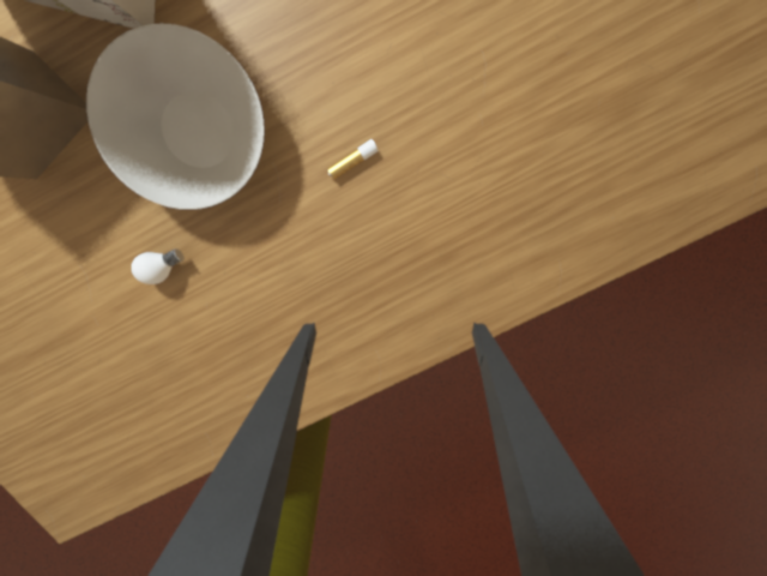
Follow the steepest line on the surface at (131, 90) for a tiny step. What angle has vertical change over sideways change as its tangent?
44°
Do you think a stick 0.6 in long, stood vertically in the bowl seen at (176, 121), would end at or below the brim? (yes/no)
yes
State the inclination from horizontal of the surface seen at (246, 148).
44°
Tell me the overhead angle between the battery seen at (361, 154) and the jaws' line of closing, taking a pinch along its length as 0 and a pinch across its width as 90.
31°
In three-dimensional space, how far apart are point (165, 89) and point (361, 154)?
6.1 in
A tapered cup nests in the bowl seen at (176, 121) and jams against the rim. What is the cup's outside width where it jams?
4.7 in
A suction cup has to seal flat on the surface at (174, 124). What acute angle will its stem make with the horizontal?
90°
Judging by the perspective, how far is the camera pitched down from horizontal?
75°
